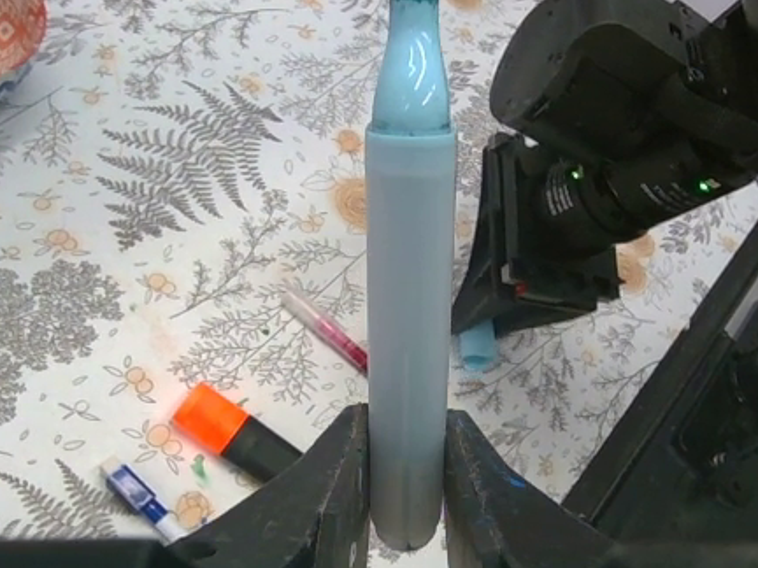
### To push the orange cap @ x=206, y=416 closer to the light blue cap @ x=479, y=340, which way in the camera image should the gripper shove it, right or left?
Right

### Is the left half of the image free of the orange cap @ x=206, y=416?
No

